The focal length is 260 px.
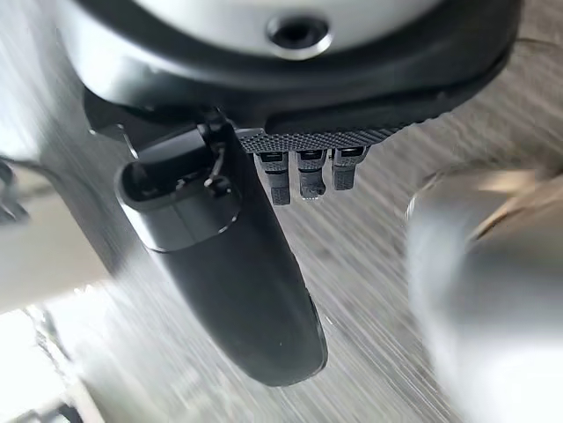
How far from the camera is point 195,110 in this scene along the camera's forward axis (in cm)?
5.8

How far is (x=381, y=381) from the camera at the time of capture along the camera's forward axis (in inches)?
29.49

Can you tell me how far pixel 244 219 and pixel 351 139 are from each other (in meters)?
0.047

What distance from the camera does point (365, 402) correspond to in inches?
31.10

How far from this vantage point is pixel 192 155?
0.201 ft

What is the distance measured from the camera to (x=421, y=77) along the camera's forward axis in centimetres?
5.2

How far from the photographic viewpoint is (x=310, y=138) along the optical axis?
90 millimetres

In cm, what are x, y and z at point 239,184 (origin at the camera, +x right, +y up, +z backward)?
(-1.0, 0.9, -6.6)

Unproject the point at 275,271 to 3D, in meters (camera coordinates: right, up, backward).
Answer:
(-0.001, -0.015, -0.081)

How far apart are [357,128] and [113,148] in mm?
1597

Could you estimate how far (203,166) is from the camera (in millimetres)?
63

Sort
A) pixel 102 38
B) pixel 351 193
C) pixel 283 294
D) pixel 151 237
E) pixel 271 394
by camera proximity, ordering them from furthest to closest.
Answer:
pixel 271 394
pixel 351 193
pixel 283 294
pixel 151 237
pixel 102 38

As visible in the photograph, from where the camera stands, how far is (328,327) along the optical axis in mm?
816

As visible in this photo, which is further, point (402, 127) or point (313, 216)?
point (313, 216)

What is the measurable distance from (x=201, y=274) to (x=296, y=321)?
3.8 cm

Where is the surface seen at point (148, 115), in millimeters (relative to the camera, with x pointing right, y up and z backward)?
(-29, 23, -58)

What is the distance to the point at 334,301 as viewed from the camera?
30.97 inches

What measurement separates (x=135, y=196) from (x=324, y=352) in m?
0.088

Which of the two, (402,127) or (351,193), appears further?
(351,193)

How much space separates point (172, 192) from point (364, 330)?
0.799 m

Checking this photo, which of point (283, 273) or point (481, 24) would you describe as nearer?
point (481, 24)

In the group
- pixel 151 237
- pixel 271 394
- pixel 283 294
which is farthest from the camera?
pixel 271 394

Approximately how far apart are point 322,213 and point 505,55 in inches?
27.73
